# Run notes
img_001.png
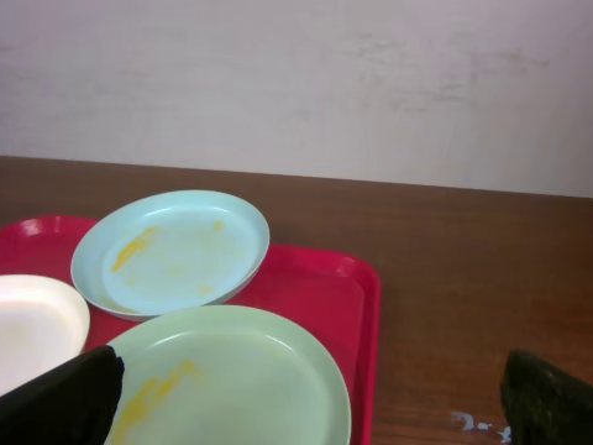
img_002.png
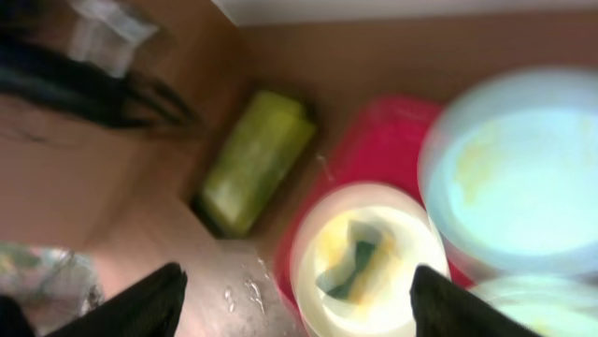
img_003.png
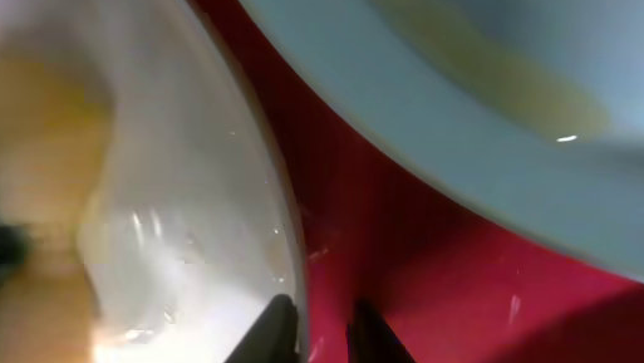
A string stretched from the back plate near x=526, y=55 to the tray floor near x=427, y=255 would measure 45 mm.
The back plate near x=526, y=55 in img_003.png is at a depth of 70 mm.
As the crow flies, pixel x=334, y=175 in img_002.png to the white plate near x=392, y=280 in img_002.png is 166 mm.
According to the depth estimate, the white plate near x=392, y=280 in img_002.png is 339 mm from the camera.
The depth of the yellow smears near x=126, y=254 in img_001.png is 413 mm.
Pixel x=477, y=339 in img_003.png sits 94 mm from the camera.
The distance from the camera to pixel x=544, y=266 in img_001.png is 429 mm.
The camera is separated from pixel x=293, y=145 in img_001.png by 614 mm.
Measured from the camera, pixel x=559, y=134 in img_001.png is 548 mm away.
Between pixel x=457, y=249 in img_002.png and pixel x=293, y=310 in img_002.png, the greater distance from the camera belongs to pixel x=293, y=310 in img_002.png.
